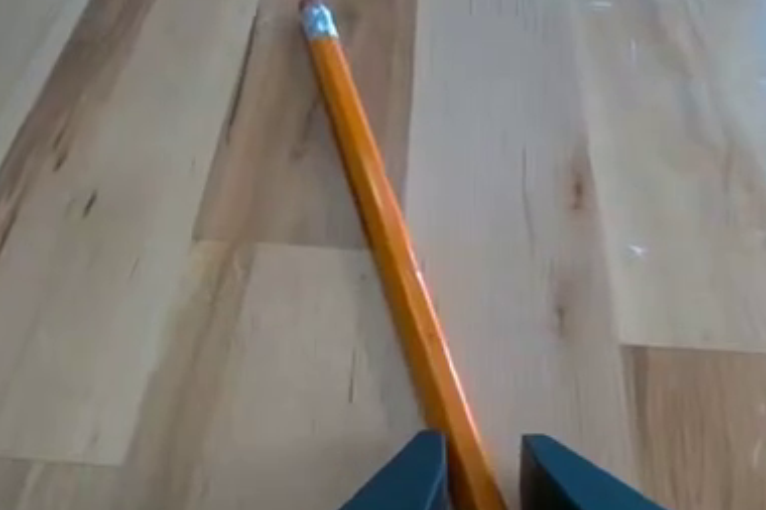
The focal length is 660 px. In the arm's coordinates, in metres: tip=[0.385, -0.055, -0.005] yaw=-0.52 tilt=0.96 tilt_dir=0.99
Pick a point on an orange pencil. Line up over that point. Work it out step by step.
Orange pencil: pixel (416, 329)
Going straight down, the gripper lands at: (493, 458)
Offset right in the image ≈ -0.013 m
Offset up in the image ≈ 0.023 m
Image right, in the arm's axes = (cos(yaw), sin(yaw)) = (cos(-0.52), sin(-0.52)) = (0.868, -0.497)
Image up, in the arm's axes = (-sin(yaw), cos(yaw)) = (0.497, 0.868)
Move = offset right · image right + offset up · image up = -0.013 · (0.868, -0.497) + 0.023 · (0.497, 0.868) = (0.000, 0.026) m
New position = tip + move = (0.385, -0.055) + (0.000, 0.026) = (0.385, -0.029) m
Length of the move = √(0.000² + 0.026²) = 0.026 m
Lined up to begin with (within 0.02 m)? 0.026 ≥ 0.02, so no
